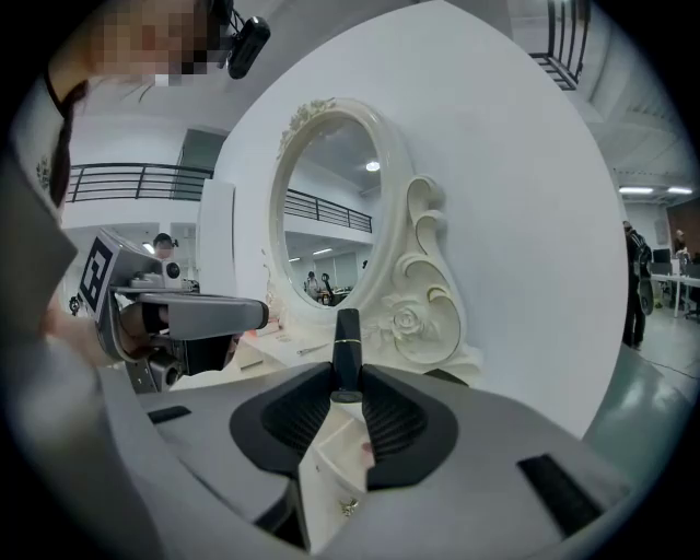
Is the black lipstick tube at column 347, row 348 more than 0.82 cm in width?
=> yes
